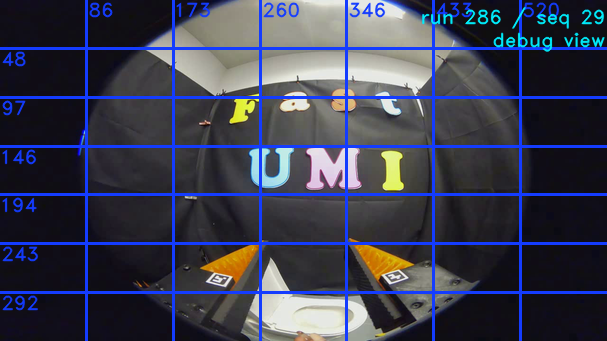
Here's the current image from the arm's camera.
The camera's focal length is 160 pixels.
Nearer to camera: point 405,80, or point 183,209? Should be point 183,209.
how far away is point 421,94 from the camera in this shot Maybe 929 millimetres.
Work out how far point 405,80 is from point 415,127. Looks like 741 millimetres.
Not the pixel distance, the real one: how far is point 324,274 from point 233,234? Straight line: 716 millimetres.
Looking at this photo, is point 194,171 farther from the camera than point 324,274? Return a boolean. true
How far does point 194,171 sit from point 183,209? I'd say 360 millimetres.
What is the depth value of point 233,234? Maybe 959 millimetres.
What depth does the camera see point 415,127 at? The depth is 979 millimetres.
